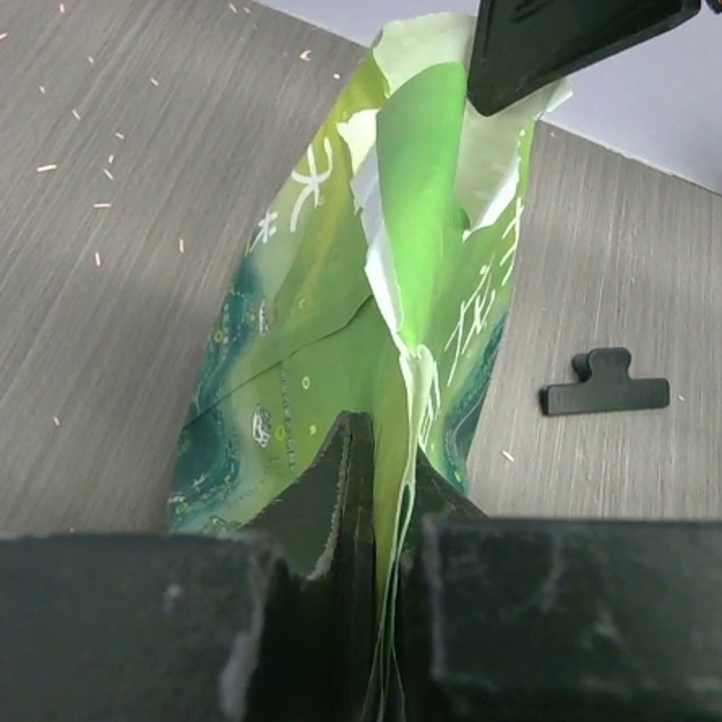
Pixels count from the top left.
[request] Estimate how much forward motion is left before the fingertips draw level with the black clip. I need it in centimeters.
[reply] about 18.2 cm
[request] Is the target, the black clip, left or right of where the fingers are?
[reply] right
